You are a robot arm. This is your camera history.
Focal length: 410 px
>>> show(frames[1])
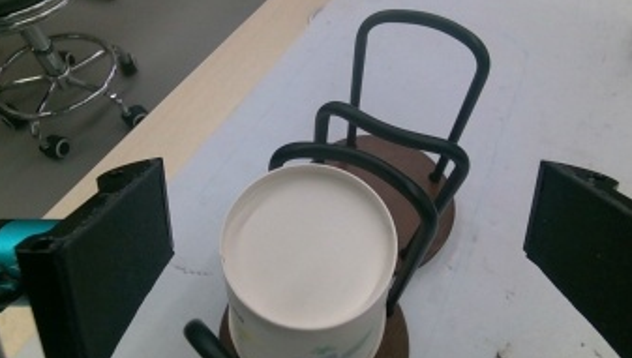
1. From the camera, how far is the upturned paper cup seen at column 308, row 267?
Maybe 11.9 cm.
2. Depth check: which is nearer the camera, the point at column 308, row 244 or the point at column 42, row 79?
The point at column 308, row 244 is in front.
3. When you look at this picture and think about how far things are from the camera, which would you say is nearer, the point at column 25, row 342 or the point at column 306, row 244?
The nearer one is the point at column 306, row 244.
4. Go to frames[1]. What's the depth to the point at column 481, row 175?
30.7 cm.
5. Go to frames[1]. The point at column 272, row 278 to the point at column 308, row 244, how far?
It's about 1.5 cm.
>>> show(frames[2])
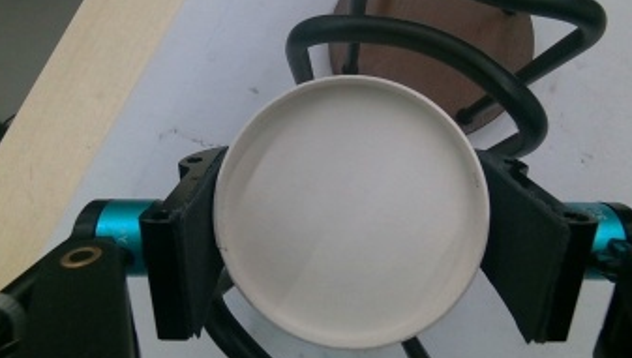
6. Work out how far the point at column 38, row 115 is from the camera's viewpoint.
It's about 25.8 cm away.
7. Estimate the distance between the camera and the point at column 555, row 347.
I'd estimate 20.6 cm.
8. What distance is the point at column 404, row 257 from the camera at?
Close to 8.1 cm.
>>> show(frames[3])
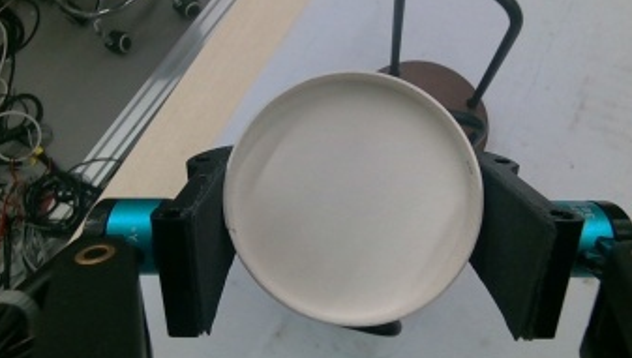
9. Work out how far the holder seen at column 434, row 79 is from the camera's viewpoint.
32.1 cm, roughly.
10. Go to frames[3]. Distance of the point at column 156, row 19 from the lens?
Estimated at 115.1 cm.
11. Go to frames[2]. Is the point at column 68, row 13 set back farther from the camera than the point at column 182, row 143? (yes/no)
yes
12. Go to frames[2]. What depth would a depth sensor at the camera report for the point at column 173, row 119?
I'd say 22.9 cm.
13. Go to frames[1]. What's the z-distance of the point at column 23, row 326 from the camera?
Roughly 25.5 cm from the viewpoint.
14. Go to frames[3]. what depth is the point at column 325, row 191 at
Approximately 9.3 cm.
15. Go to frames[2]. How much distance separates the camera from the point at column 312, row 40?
That's 9.5 cm.
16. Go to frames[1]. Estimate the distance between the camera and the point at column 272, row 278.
About 11.6 cm from the camera.
